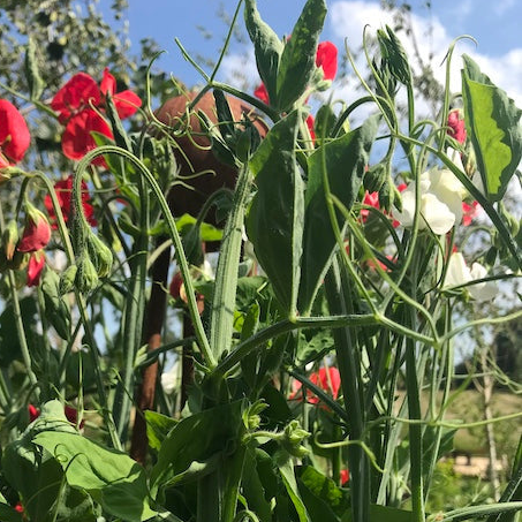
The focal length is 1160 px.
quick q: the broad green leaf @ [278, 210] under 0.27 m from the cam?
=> no
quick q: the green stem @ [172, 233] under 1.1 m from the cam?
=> yes
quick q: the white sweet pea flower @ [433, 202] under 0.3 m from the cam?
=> no
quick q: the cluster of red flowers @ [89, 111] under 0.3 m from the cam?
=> no
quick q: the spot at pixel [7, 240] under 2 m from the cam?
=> yes
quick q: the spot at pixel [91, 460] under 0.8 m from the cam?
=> yes
